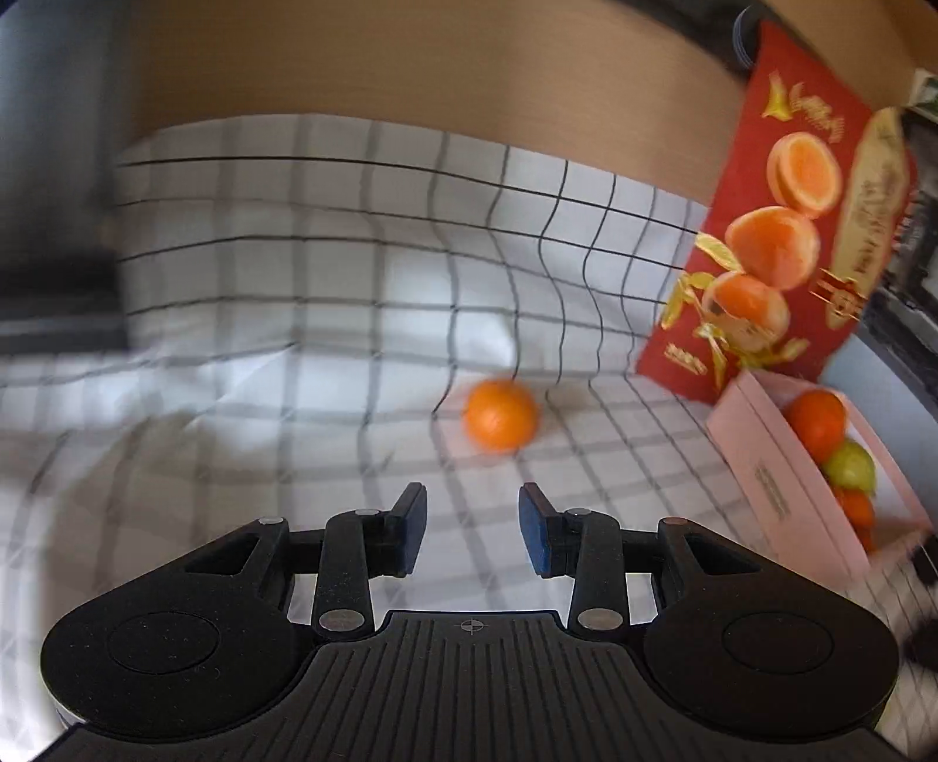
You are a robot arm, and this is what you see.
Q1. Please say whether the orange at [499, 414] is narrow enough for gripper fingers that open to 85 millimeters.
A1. yes

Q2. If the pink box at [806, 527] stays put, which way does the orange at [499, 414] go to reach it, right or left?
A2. right

